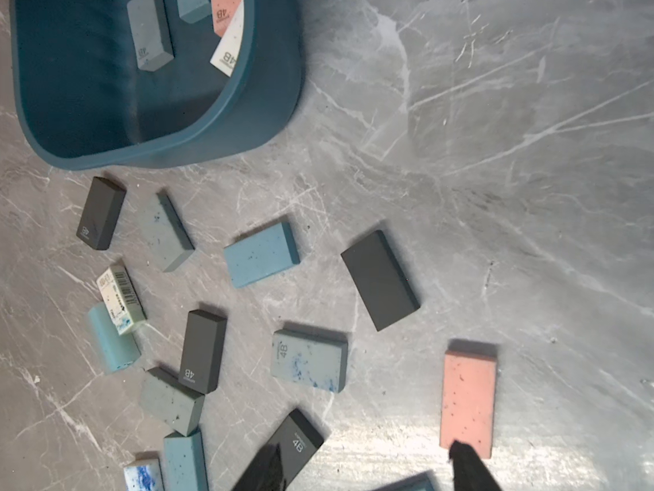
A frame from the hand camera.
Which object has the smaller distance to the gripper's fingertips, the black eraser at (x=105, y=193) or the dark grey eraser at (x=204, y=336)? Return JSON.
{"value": "dark grey eraser"}
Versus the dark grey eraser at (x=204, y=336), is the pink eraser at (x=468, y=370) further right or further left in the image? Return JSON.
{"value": "right"}
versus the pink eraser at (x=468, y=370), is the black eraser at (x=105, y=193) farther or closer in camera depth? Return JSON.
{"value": "farther"}
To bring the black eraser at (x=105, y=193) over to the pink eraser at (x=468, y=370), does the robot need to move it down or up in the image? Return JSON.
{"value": "down"}
